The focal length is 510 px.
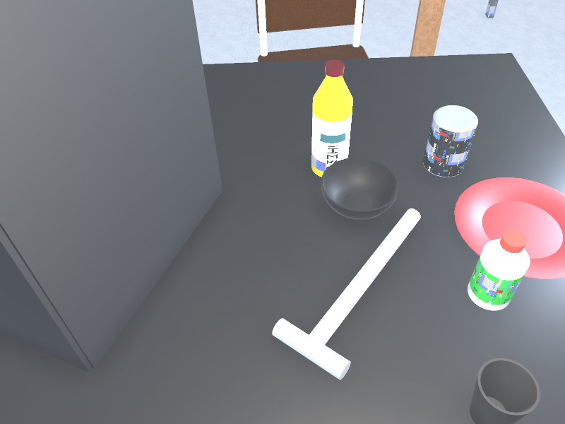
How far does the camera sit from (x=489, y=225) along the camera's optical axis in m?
0.84

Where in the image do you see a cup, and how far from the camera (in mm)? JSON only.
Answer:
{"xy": [503, 392], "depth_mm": 624}

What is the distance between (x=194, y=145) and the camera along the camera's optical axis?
2.536 feet

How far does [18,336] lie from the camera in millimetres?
700

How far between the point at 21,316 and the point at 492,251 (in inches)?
23.97

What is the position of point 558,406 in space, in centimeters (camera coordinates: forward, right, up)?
(63.5, 34.5, -24.3)

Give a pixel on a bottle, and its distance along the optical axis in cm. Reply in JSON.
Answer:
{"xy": [331, 119], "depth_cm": 83.1}

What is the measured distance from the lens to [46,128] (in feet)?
1.62

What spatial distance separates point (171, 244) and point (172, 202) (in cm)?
7.4

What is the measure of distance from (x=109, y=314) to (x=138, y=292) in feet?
0.21

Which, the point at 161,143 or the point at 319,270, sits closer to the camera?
the point at 161,143

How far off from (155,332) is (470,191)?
22.22 inches

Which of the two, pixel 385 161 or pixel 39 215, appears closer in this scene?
pixel 39 215

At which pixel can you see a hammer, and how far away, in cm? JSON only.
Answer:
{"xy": [344, 305], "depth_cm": 71.5}

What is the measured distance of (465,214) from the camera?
2.764ft

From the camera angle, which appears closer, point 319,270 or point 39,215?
point 39,215

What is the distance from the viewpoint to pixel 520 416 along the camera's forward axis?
55.5cm

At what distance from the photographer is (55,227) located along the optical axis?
0.54m

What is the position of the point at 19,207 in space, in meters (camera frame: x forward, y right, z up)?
(0.488, -0.252, 0.004)

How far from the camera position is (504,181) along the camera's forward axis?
890mm
